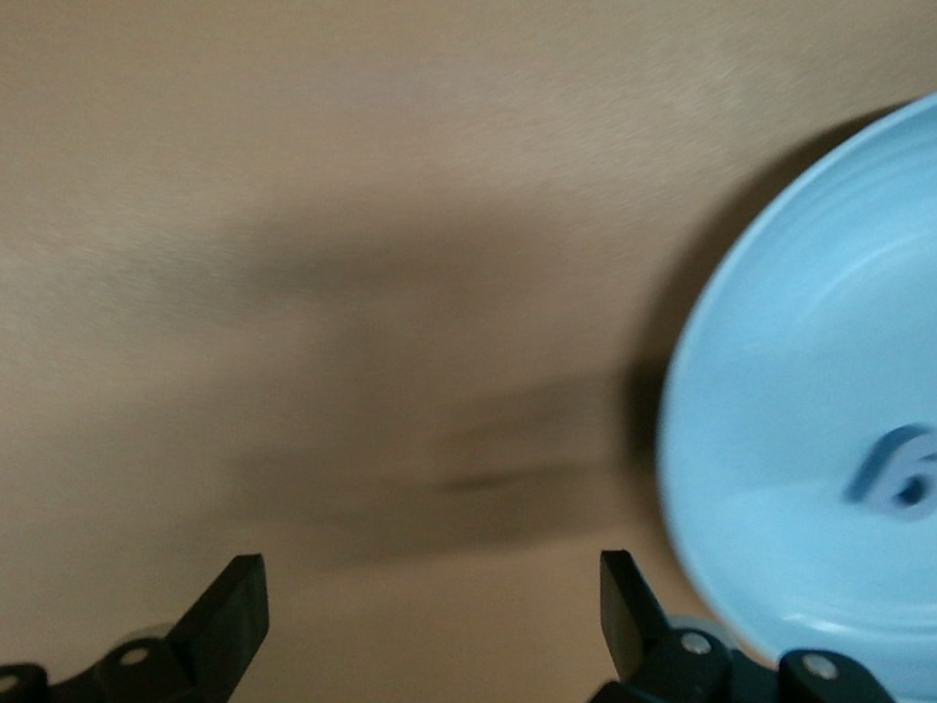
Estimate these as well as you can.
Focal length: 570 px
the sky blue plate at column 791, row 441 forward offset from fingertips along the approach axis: 2.6cm
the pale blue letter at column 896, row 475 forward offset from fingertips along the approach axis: 2.0cm
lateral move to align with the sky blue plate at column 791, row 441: 11.8cm right
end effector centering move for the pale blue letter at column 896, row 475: 15.0cm right, then 1.8cm up
